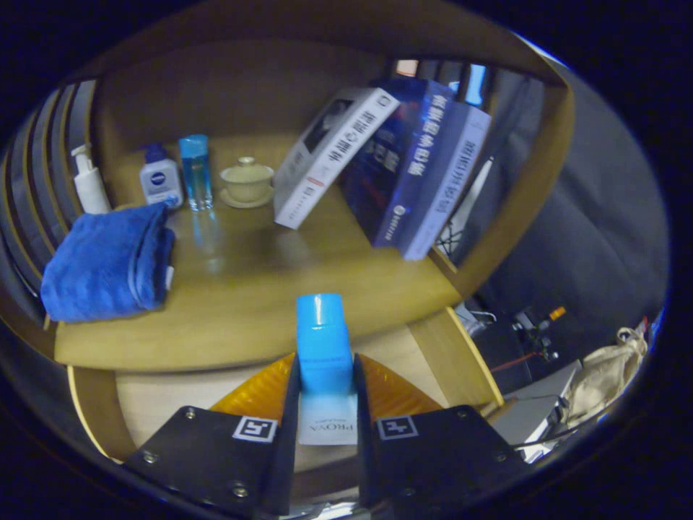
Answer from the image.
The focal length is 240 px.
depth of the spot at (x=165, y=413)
172 millimetres.
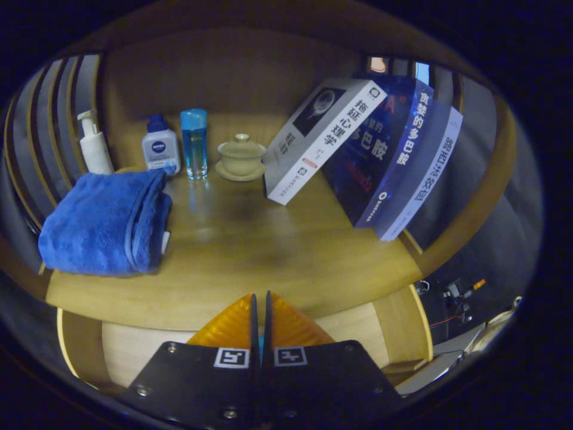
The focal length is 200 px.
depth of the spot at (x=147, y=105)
234 millimetres.
